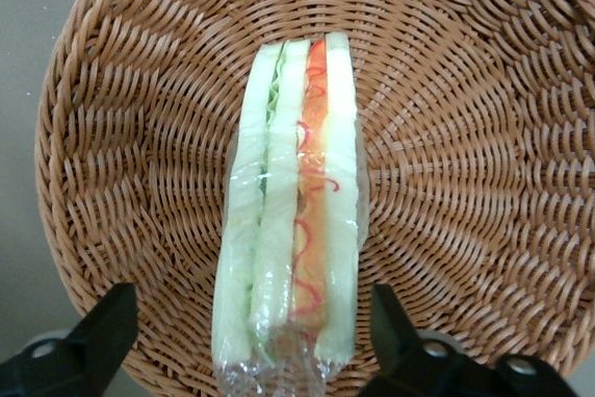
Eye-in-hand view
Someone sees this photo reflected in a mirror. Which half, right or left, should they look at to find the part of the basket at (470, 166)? left
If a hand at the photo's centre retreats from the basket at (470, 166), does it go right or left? left
